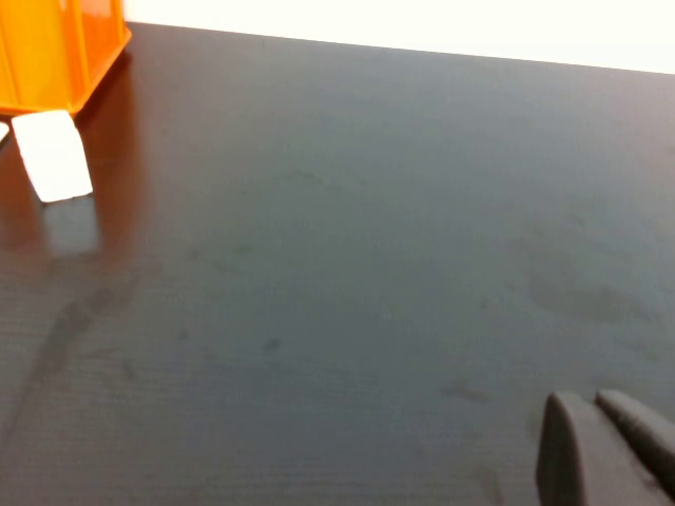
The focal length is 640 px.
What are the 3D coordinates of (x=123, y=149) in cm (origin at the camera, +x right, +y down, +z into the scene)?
(-12.2, -6.8, 37.0)

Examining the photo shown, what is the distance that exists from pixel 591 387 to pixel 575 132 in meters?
0.238

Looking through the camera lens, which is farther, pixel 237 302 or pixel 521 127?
pixel 521 127

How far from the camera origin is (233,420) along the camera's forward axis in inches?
9.30

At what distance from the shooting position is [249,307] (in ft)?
0.927

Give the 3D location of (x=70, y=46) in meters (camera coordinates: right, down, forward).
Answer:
(-0.154, -0.128, 0.374)

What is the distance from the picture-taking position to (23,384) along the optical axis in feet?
0.783

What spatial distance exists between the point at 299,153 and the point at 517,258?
14.4 centimetres

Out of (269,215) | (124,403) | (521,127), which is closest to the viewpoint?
(124,403)

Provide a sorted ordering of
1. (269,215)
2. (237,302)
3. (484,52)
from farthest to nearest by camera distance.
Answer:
1. (484,52)
2. (269,215)
3. (237,302)

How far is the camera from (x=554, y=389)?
10.44 inches

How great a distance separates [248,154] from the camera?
37.9cm

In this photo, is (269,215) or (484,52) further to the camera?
(484,52)

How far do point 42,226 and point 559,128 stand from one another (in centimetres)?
33.8

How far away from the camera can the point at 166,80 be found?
441 millimetres

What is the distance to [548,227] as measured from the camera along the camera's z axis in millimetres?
355

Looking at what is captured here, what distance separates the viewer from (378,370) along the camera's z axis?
263mm

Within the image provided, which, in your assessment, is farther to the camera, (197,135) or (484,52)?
(484,52)

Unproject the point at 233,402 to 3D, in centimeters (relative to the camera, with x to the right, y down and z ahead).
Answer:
(-3.9, 5.1, 24.3)

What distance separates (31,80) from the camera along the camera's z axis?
15.06 inches

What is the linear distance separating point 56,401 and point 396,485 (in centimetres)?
12.6

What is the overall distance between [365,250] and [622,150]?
22.2 cm

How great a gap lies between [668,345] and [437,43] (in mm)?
332
